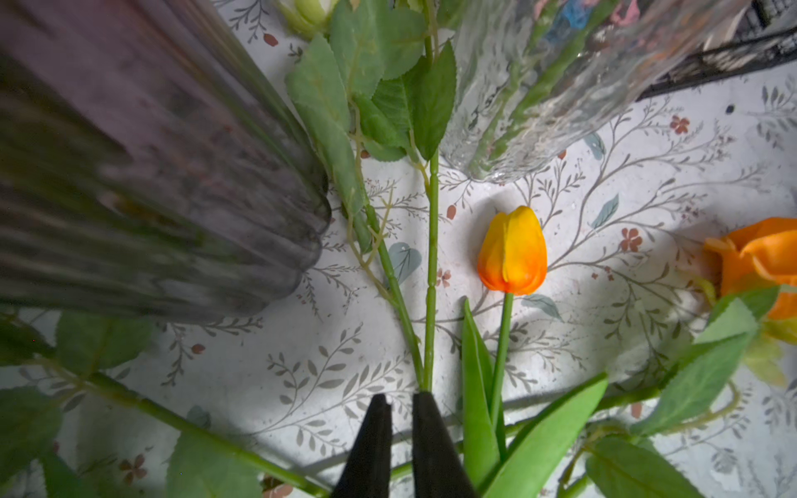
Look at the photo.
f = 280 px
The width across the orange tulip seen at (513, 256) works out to 0.032 metres.
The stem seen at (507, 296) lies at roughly 0.148 metres from the camera.
